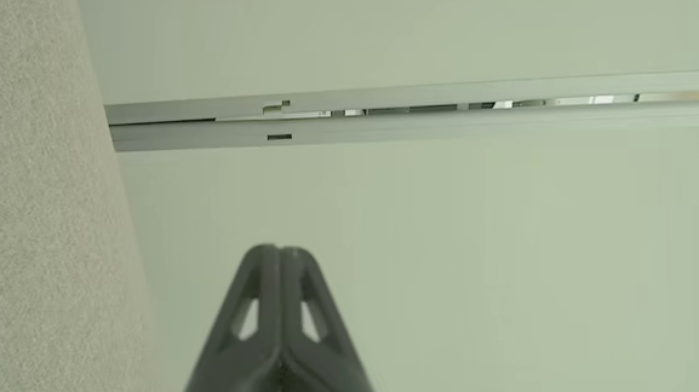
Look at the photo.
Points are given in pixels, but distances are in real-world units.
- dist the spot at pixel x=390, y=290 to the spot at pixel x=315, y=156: 10.3 inches
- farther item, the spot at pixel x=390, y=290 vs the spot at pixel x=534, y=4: the spot at pixel x=390, y=290
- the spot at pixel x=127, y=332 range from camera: 17.0 inches
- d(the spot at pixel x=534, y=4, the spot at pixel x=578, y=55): 3.5 inches
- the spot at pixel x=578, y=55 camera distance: 31.6 inches
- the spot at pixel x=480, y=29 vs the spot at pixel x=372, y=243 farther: the spot at pixel x=372, y=243
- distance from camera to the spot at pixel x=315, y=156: 33.5 inches
